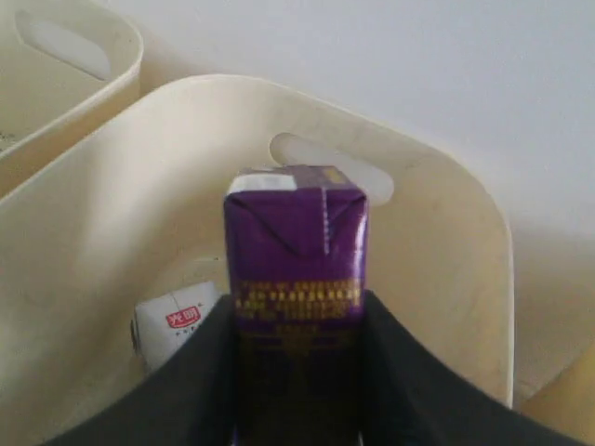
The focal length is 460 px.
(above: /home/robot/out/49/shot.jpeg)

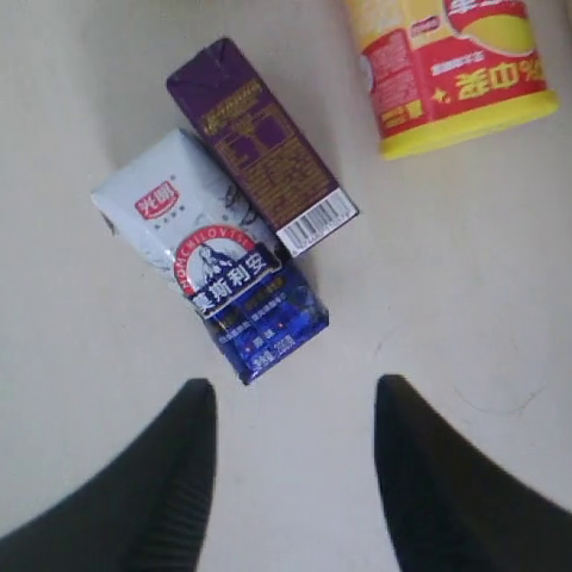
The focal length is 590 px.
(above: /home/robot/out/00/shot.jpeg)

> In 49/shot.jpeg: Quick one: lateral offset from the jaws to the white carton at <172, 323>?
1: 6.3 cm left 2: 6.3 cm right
1
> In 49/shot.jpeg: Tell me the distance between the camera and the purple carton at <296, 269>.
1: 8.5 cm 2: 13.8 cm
1
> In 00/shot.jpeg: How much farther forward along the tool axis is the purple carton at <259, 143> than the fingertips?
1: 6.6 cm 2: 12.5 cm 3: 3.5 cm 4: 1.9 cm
2
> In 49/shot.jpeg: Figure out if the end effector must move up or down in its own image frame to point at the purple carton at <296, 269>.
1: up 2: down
1
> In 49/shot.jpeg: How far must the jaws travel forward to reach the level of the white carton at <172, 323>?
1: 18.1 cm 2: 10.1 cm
2
